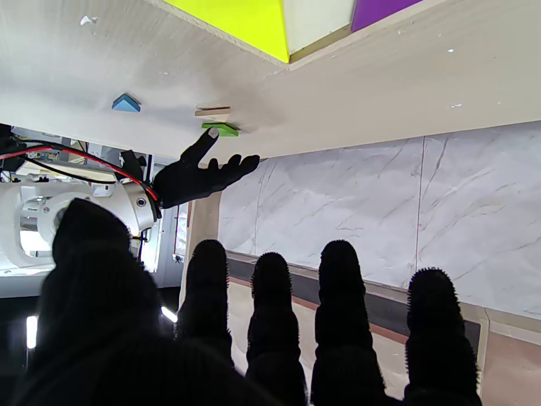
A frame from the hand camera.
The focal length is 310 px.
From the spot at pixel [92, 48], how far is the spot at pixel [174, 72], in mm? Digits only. 85
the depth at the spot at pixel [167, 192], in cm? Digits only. 46.9
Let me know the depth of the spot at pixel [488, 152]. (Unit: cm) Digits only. 47.8
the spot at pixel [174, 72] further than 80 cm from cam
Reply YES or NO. NO
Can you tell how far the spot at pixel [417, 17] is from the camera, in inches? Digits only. 9.0
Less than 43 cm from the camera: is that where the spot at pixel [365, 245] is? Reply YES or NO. NO
